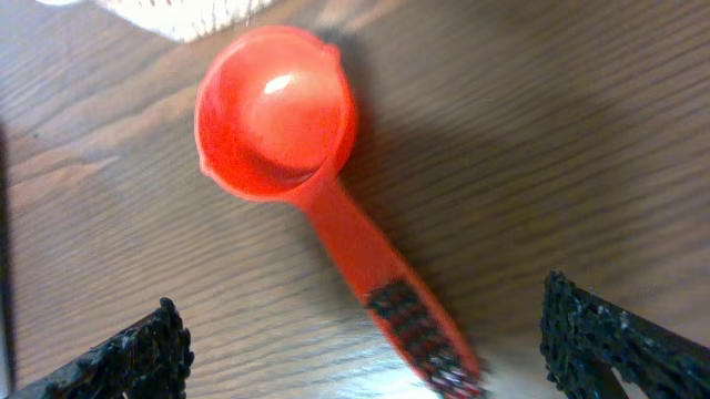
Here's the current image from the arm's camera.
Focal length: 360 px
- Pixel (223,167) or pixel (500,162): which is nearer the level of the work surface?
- Pixel (500,162)
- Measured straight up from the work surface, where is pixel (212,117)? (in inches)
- 1.1 inches
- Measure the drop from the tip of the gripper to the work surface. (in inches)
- 1.9 inches
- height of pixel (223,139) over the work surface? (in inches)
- 0.8 inches
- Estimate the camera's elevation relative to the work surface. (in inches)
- 5.5 inches
